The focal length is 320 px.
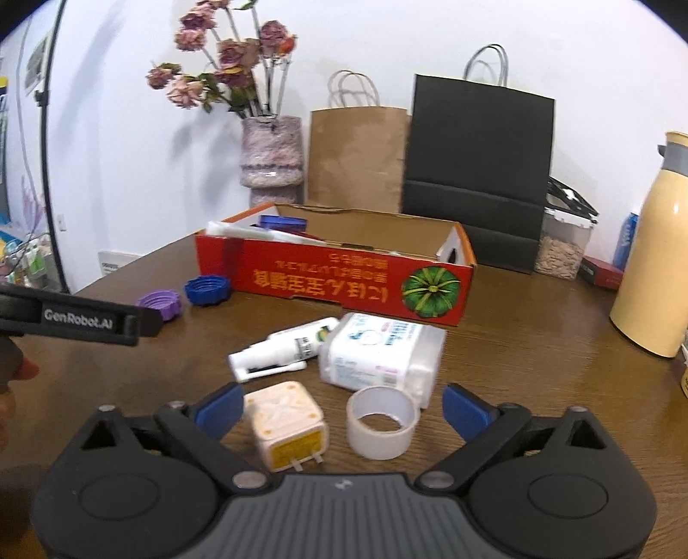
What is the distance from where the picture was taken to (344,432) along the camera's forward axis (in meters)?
0.20

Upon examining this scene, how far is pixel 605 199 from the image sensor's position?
0.48 meters

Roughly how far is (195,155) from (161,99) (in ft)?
0.80

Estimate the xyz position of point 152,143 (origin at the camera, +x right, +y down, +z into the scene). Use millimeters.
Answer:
(-580, -503, 737)

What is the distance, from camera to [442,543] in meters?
0.04

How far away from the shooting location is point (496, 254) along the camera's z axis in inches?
20.02

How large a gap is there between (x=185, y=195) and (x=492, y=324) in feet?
2.76

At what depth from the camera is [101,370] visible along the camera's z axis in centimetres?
23.1

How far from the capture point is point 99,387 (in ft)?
0.69

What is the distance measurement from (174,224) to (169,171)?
164mm

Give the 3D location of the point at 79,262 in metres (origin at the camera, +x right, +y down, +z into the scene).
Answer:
(-1.243, -0.227, 1.101)

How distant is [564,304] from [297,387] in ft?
1.38

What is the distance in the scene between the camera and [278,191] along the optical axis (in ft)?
1.96

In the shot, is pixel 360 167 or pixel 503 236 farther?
pixel 360 167

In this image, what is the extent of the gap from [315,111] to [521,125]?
0.41 meters

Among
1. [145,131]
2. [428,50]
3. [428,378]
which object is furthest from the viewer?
[145,131]

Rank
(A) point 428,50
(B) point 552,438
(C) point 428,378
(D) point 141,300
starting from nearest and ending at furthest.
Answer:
(B) point 552,438
(C) point 428,378
(D) point 141,300
(A) point 428,50

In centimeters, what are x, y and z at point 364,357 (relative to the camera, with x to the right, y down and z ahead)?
(1.3, 3.2, 21.5)

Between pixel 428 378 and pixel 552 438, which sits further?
pixel 428 378

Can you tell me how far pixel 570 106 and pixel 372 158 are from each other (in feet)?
1.45

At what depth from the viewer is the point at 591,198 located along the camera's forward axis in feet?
1.63

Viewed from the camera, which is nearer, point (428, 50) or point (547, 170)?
point (547, 170)

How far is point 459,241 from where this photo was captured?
1.324ft
